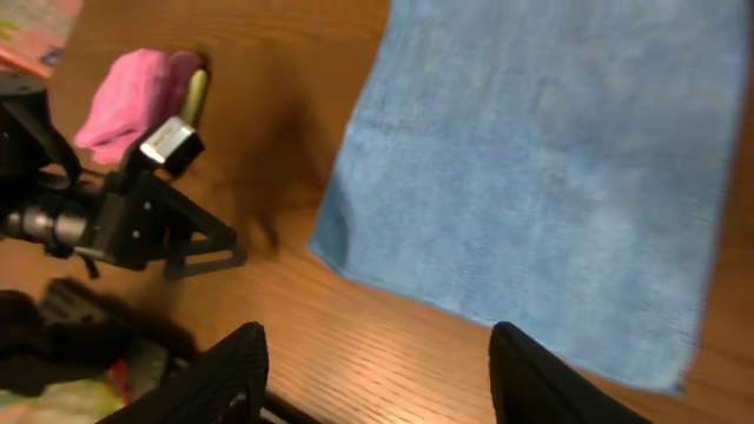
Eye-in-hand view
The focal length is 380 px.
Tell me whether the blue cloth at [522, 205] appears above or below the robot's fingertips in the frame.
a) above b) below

a

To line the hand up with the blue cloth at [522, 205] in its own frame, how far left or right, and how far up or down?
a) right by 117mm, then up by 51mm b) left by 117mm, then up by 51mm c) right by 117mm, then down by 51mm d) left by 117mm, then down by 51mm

c

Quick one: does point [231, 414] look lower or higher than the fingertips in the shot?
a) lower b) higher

a

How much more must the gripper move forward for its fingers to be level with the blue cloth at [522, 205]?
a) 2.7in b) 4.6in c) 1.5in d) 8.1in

d

